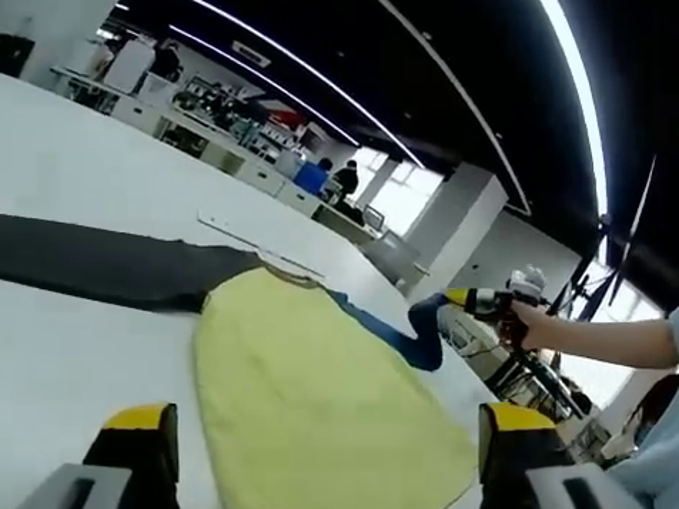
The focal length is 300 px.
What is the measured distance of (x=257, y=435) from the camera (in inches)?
6.95

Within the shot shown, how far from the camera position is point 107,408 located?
0.117 m

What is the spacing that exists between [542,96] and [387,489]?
324.4 centimetres

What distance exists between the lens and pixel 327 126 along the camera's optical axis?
601.3 centimetres

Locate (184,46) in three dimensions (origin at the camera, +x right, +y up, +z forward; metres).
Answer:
(-3.047, 4.363, 4.441)

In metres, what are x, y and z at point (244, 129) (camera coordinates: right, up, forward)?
(-1.829, 2.511, 5.374)

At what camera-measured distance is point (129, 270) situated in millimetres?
236

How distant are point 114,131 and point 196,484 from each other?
87.6cm

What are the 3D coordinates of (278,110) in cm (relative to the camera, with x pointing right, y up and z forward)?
(-122.0, 302.8, 568.6)

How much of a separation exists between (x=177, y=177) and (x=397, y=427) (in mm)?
660

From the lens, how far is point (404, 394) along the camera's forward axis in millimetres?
372

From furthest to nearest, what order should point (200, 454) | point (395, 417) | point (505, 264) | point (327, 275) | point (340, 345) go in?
point (505, 264) → point (327, 275) → point (340, 345) → point (395, 417) → point (200, 454)

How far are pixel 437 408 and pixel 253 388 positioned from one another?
0.302 meters

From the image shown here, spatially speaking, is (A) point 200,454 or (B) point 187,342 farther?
(B) point 187,342

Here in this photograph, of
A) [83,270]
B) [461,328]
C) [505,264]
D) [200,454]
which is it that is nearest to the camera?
[200,454]

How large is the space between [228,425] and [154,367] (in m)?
0.067

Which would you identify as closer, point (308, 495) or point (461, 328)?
point (308, 495)

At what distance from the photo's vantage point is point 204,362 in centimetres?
20.7

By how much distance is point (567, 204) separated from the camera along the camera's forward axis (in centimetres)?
336.7

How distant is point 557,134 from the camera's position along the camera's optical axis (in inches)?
95.72

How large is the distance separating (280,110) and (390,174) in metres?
2.644

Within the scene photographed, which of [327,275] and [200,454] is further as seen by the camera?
[327,275]

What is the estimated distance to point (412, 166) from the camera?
5.833 meters
